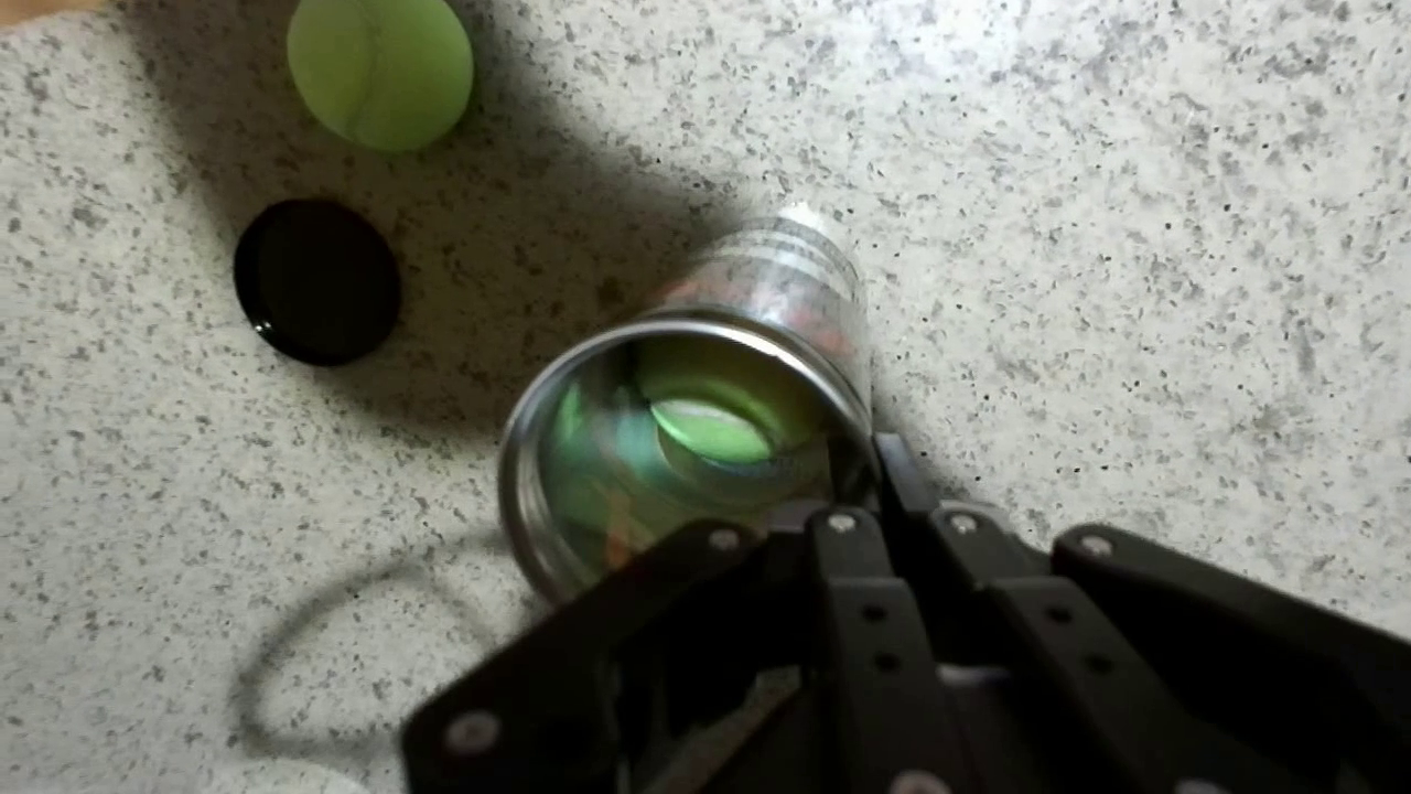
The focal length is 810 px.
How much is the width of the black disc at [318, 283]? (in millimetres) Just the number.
78
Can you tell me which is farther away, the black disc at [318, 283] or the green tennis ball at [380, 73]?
black disc
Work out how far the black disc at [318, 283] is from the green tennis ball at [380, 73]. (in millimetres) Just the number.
121
